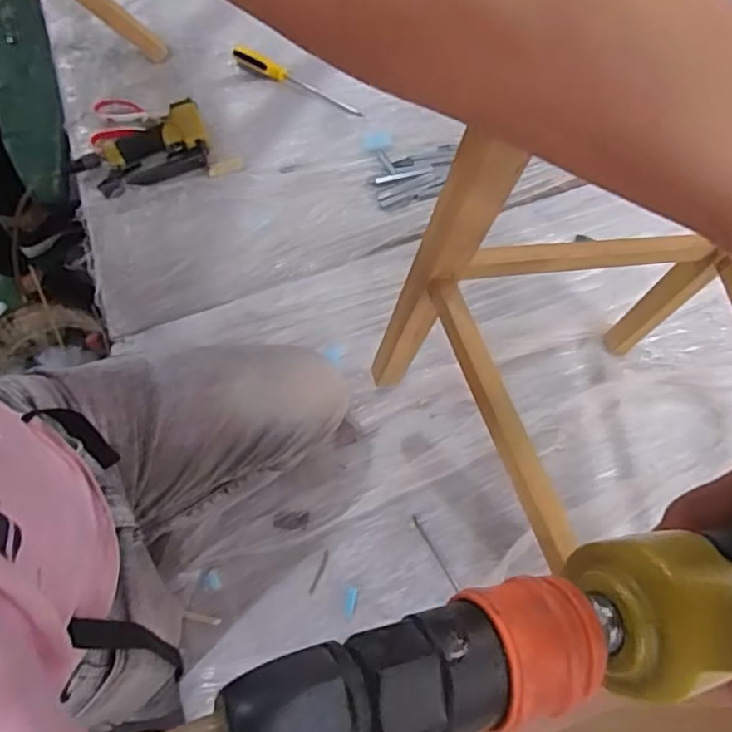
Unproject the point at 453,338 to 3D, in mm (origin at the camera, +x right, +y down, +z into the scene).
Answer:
(81, -26, 541)

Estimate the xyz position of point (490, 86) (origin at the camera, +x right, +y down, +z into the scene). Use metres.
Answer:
(0.035, -0.077, 0.162)

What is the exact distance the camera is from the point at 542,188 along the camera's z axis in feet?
3.216

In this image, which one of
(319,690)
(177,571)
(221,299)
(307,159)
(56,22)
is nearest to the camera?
(319,690)

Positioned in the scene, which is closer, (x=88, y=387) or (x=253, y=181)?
(x=88, y=387)

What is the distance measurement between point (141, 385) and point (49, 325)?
0.809 metres

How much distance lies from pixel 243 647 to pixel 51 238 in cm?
137.8

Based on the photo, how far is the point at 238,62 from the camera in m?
1.155

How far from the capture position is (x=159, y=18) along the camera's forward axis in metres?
1.242

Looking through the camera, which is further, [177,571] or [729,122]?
[177,571]

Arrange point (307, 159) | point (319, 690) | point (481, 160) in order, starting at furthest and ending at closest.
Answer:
point (307, 159), point (481, 160), point (319, 690)

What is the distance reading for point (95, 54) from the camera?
1.214m

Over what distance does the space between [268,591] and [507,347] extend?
0.452 m

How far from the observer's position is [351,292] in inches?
36.61

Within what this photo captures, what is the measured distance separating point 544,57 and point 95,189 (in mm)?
1053

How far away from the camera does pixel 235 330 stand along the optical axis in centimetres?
91.7

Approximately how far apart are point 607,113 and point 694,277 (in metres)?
0.623

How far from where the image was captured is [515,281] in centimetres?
90.8

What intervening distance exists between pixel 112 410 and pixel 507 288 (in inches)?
22.00

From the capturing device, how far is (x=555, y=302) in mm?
883

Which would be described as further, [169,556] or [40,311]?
[40,311]

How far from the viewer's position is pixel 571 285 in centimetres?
89.6

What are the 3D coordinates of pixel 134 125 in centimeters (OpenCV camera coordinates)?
(-39.6, -42.2, 111.3)
